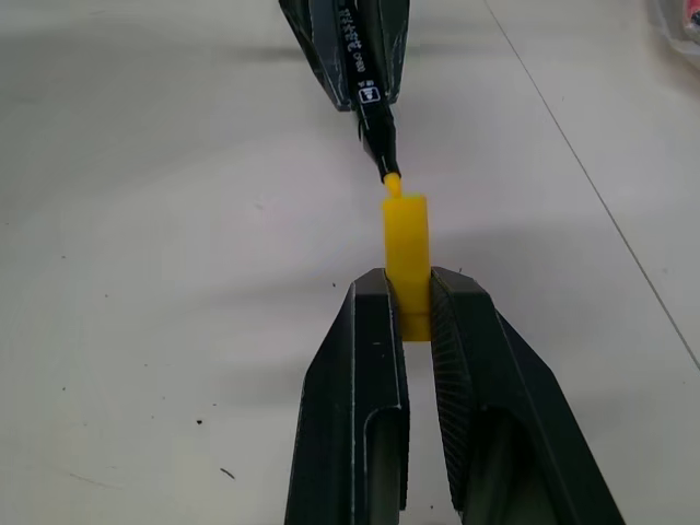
[INFO] camera range to the spot at pixel x=70, y=501: 0.138 m
[INFO] direct distance the spot at pixel x=230, y=340–the spot at pixel x=70, y=501: 0.072 m
[INFO] distance from the spot at pixel x=405, y=281 to the spot at pixel x=46, y=459: 0.138 m
[INFO] the spot at pixel x=579, y=142 observed depth: 0.262 m
[INFO] farthest of the spot at pixel x=405, y=281 and the spot at pixel x=46, y=459: the spot at pixel x=46, y=459
